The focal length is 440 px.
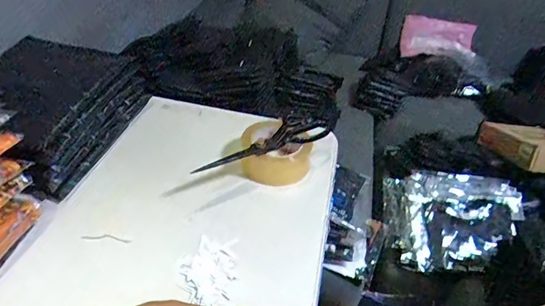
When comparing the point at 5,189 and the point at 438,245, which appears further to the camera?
the point at 438,245

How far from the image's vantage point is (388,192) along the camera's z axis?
46.71 inches

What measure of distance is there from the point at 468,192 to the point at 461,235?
5.00 inches

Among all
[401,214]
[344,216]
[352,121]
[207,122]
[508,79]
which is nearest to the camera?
[207,122]

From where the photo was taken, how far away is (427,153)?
4.686 feet

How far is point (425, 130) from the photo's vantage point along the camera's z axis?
4.737 ft

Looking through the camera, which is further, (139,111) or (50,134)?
(139,111)

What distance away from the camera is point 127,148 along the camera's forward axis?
2.439 ft

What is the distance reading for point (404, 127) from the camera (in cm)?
146.7

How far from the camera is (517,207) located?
1051 mm

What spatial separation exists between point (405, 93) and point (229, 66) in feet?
2.279

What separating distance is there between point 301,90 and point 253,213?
2.043ft

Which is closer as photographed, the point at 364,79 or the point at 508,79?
the point at 364,79

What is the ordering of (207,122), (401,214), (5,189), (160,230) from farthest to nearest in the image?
(401,214) > (207,122) > (160,230) > (5,189)

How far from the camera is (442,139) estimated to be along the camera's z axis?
4.630ft

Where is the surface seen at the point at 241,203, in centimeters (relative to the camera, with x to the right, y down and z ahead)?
(-4.7, 7.6, 65.6)

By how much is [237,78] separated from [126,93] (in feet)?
1.234

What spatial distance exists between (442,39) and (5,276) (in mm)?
1675

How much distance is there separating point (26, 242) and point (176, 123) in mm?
323

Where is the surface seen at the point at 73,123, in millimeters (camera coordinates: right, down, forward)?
(-293, -43, 647)

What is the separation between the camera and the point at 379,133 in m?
1.456

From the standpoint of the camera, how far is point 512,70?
1.764 meters

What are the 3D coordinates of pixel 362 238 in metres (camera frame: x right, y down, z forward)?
(0.197, 0.187, 0.957)
